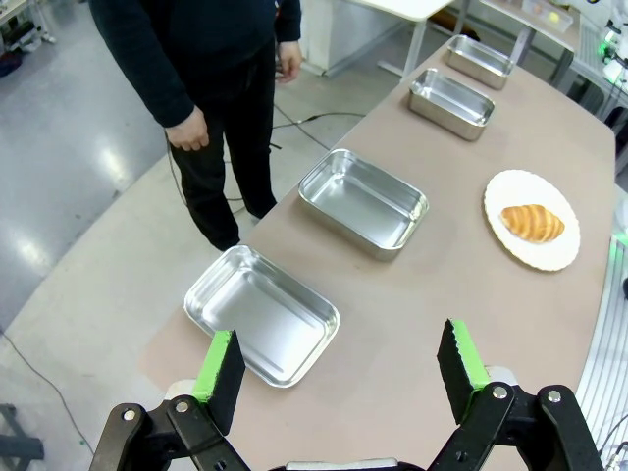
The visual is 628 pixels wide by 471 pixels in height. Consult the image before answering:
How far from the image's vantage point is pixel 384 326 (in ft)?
1.605

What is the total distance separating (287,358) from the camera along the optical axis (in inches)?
18.15

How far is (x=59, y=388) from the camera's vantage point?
3.886ft

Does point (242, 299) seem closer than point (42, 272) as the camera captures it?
Yes

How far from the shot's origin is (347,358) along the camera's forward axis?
46.6 centimetres

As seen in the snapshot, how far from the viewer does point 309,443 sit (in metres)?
0.407

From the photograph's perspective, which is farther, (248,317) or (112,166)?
(112,166)

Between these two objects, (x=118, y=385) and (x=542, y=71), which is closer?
(x=118, y=385)

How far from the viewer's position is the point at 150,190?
5.561 ft

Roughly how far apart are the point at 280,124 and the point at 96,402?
1.670m

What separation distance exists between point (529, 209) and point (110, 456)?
670 millimetres

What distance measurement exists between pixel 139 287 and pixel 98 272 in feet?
0.835

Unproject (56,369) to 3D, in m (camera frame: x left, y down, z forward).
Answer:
(1.153, 0.576, 1.224)

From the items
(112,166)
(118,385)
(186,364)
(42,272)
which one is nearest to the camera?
(186,364)

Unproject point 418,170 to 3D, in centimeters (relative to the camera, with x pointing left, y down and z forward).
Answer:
(-19.5, -13.2, 63.7)

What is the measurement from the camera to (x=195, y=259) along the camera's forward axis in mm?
1524

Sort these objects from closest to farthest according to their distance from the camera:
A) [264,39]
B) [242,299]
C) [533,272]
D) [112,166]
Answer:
[242,299]
[533,272]
[264,39]
[112,166]

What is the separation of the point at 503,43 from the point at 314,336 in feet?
10.847

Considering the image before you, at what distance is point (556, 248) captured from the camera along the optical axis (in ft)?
1.815

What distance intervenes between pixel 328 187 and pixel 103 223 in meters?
1.477

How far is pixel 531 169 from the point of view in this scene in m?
0.659

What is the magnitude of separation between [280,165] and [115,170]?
37.09 inches

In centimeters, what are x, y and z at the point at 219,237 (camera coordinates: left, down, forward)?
(37.4, -1.1, 137.5)
